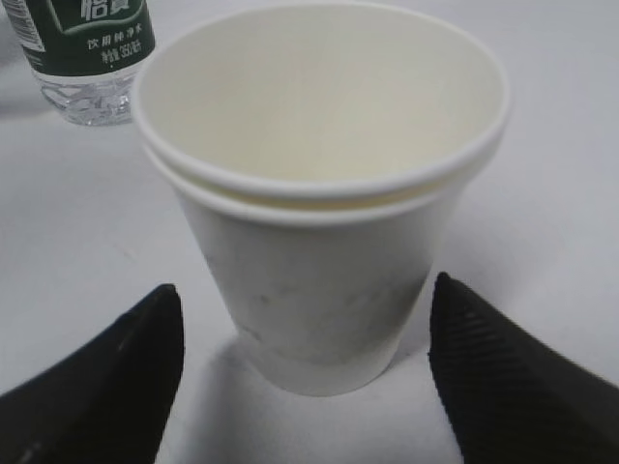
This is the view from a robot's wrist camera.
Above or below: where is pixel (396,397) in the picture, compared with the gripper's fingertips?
below
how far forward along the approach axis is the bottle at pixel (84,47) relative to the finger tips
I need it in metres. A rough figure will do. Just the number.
0.12
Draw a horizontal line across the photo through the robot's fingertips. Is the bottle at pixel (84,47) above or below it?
above
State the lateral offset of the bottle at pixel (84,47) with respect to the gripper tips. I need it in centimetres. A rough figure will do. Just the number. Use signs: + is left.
+9
